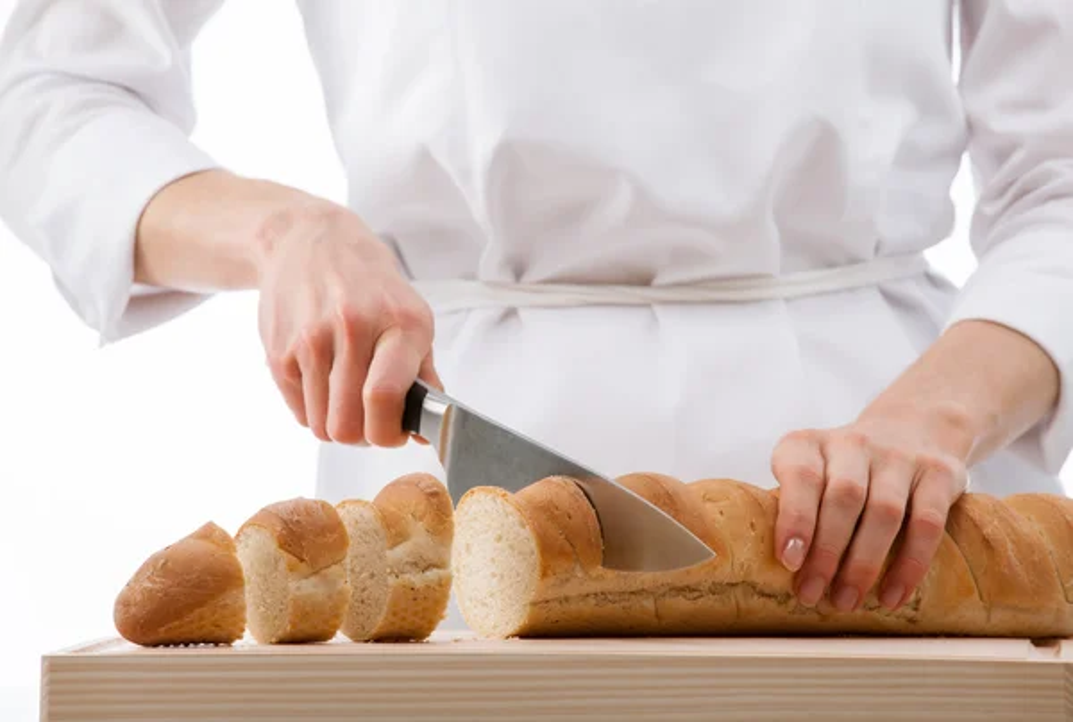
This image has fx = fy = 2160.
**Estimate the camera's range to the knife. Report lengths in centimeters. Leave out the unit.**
105.7

